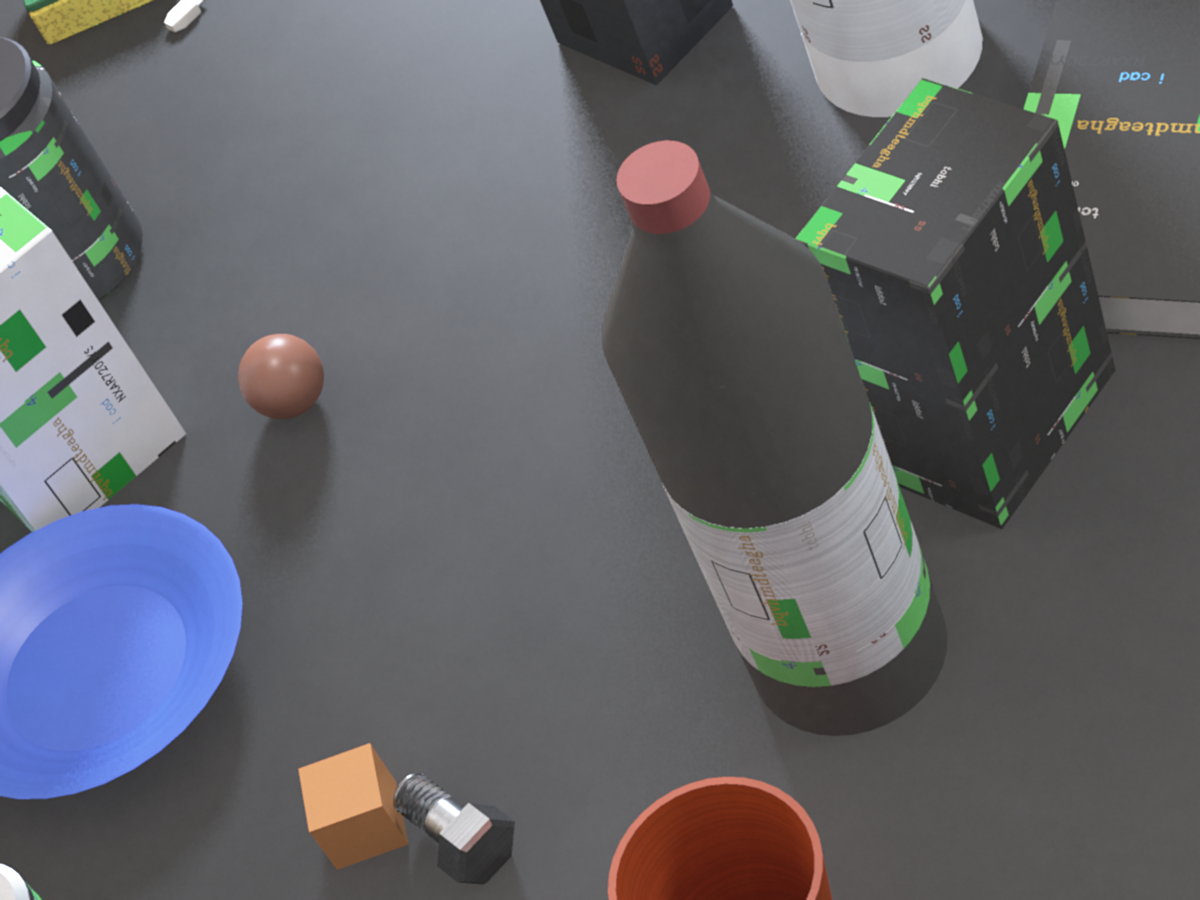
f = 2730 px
> How far from the point at <507, 745> is the block located at <352, 806>? [centimetres] No need to be exact.
8
> distance camera the block located at <352, 806>
[centimetres] No need to be exact.
118
> Compute the depth of the point at <1084, 113> in camera coordinates. [centimetres] No need to be exact.
131
> How far away does the box located at <966, 296> sit from the point where this was shot? [centimetres] No need to be exact.
111
> What's the straight distance from the box located at <966, 296> over to the bottle located at <769, 452>? [centimetres] No need to be exact.
14
> Depth reading at the bottle located at <769, 452>? [centimetres] No need to be exact.
102
